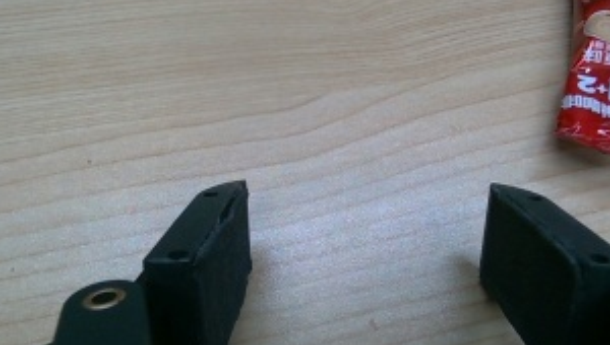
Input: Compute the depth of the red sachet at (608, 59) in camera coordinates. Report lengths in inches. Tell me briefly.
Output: I'd estimate 5.0 inches.
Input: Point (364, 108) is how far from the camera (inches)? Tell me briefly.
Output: The camera is 5.3 inches from point (364, 108).
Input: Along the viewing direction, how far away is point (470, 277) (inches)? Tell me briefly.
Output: 4.1 inches, roughly.
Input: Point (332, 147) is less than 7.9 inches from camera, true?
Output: Yes
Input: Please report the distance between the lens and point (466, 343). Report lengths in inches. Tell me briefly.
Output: It's roughly 3.8 inches from the lens.
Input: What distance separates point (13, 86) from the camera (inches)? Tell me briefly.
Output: 5.7 inches or so.
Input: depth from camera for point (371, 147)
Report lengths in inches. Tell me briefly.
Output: 5.0 inches from the camera.
